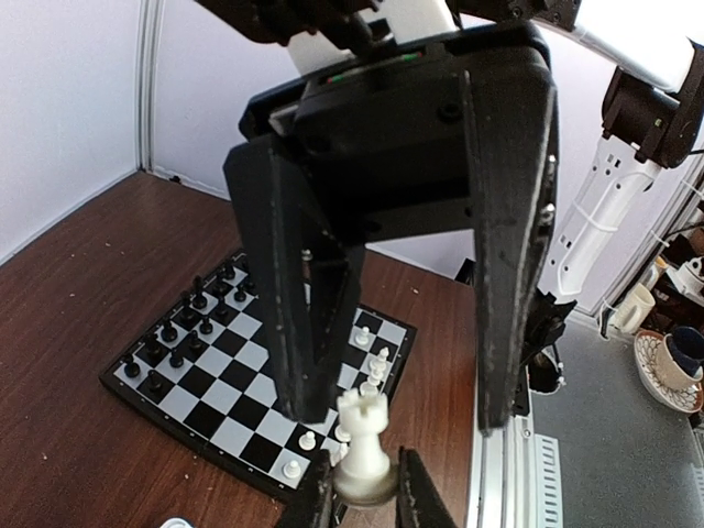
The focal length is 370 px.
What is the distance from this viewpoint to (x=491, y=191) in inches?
2.88

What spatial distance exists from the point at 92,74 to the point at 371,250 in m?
0.60

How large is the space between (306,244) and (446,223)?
50 millimetres

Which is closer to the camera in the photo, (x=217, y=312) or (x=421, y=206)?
(x=421, y=206)

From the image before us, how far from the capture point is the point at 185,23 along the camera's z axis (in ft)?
1.71

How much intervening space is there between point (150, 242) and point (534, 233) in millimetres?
566

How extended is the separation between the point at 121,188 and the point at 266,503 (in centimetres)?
60.7

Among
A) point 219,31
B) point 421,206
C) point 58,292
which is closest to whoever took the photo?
point 421,206

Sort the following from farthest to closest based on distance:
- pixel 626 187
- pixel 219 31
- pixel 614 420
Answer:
1. pixel 219 31
2. pixel 614 420
3. pixel 626 187

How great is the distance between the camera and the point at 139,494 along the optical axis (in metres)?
0.25

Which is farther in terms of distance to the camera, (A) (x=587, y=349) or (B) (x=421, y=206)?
(A) (x=587, y=349)

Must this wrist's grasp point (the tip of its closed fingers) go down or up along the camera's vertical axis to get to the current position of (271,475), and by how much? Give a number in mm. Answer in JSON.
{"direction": "down", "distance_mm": 129}

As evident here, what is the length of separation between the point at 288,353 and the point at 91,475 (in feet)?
1.07

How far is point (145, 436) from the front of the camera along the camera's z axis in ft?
0.98

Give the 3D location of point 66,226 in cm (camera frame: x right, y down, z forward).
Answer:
(-49.0, -8.0, 47.7)

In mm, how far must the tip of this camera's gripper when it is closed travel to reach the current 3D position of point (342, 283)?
63

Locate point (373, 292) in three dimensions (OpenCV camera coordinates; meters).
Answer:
(0.017, 0.026, 0.553)

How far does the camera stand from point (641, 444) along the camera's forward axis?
425mm

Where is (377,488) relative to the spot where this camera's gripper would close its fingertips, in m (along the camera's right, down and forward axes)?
(0.003, -0.003, -0.016)

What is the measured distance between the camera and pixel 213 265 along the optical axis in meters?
0.51

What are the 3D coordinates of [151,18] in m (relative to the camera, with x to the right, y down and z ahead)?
(-0.398, -0.483, 0.506)

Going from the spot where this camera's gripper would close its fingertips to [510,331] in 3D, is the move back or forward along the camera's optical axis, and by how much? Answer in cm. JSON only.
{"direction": "back", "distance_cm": 2.3}

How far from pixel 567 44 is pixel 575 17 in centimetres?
39.7

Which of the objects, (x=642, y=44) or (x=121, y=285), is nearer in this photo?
(x=642, y=44)

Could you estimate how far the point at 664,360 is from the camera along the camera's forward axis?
0.51 meters

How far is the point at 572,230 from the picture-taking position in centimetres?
35.8

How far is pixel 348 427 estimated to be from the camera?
3.10 inches
